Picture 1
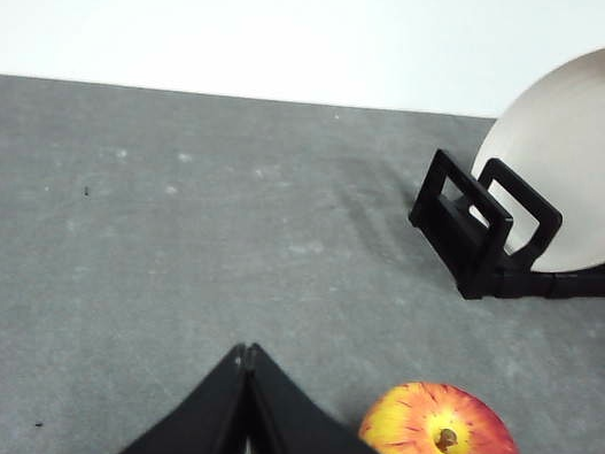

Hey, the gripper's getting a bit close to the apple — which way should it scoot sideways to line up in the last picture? Right.
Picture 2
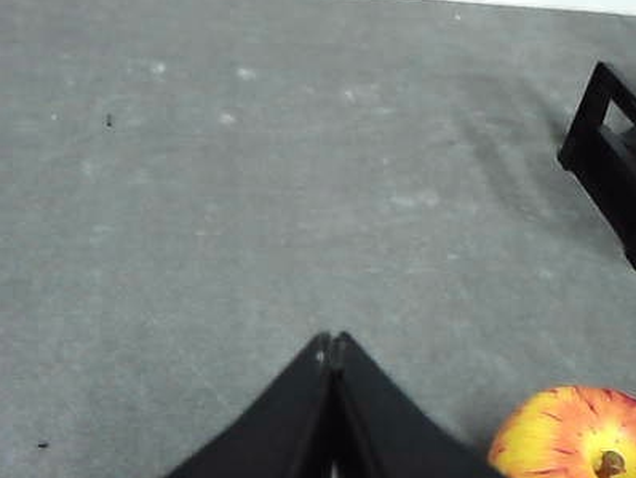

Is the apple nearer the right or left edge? Right.
